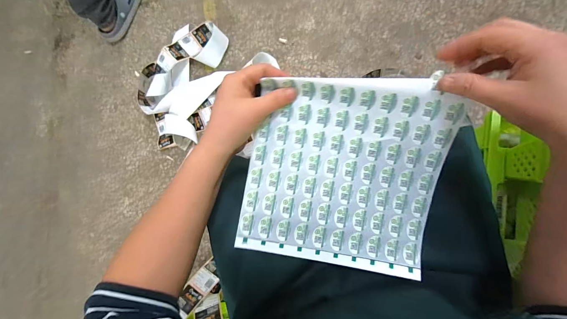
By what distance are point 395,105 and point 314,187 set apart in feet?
0.40

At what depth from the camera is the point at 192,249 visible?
0.969 feet

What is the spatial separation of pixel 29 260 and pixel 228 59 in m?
0.93

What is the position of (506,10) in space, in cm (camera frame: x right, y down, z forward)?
(59.4, -39.6, 68.4)

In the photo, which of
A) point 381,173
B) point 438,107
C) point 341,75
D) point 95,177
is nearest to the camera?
point 438,107

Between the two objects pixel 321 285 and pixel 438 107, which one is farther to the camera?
pixel 321 285

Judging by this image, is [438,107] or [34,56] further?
[34,56]

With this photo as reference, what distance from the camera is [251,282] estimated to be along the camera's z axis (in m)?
0.30

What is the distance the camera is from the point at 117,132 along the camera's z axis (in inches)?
33.12

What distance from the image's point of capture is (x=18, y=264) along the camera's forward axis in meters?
0.86

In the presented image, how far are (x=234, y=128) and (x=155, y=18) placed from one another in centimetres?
81.7

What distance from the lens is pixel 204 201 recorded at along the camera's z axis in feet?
0.93

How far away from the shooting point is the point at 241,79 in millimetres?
268

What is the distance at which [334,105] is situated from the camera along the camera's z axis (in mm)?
281

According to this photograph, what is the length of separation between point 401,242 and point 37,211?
1.11 metres

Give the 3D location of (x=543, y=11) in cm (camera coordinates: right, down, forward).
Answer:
(67.9, -38.7, 67.0)

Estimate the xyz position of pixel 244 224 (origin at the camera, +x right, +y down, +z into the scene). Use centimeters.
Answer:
(-4.4, 7.5, 29.4)

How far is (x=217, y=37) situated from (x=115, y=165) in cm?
52.0

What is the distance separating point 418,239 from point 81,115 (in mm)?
1033

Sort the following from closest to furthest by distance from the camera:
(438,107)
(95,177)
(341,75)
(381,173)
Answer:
(438,107)
(381,173)
(341,75)
(95,177)

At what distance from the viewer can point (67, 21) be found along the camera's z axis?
2.969 feet

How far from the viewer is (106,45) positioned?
0.88 metres

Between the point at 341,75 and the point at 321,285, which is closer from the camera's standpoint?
the point at 321,285
